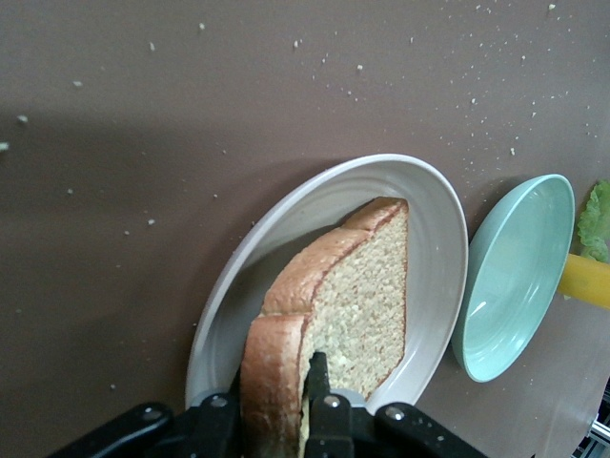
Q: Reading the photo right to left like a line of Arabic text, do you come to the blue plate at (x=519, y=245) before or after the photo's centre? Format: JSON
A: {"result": "before"}
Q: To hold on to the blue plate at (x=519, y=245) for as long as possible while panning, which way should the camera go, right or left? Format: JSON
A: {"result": "right"}
